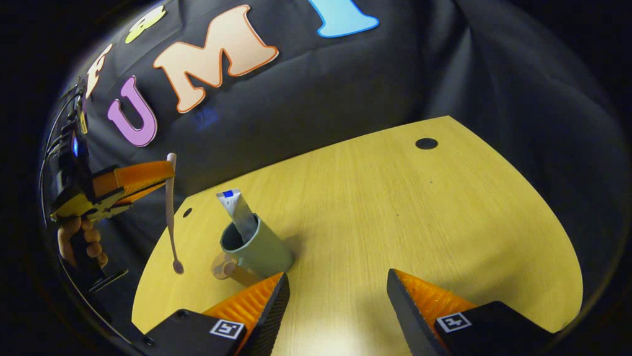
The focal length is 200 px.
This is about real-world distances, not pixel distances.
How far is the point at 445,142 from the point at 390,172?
0.173 metres

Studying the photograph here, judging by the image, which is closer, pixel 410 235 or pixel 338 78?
pixel 410 235

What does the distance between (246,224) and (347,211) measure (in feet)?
0.575

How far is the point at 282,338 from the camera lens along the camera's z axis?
0.600 feet

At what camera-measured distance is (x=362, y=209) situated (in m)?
0.335

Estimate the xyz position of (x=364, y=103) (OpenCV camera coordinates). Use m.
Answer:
(0.132, -0.244, 0.524)

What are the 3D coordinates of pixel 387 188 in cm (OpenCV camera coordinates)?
(13.3, 2.2, 35.1)

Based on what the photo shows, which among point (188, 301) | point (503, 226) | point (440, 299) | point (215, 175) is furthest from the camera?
point (215, 175)

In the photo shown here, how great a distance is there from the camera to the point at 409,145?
0.439 m

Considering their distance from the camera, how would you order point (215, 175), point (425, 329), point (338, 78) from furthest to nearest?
1. point (215, 175)
2. point (338, 78)
3. point (425, 329)

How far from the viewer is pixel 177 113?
20.94 inches

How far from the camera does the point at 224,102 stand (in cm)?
53.3

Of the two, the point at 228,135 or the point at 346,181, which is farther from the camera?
the point at 228,135

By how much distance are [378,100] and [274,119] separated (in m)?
0.312

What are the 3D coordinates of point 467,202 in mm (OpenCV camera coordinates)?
(238, 39, 245)

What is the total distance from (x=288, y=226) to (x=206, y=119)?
1.618ft

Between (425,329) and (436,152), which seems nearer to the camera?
(425,329)

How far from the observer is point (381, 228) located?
0.283 m

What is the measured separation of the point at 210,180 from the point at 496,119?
1083mm

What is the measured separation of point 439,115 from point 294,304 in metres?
0.669

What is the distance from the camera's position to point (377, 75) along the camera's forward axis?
1.538ft

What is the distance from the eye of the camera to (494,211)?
206 millimetres

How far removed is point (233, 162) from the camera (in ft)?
2.220
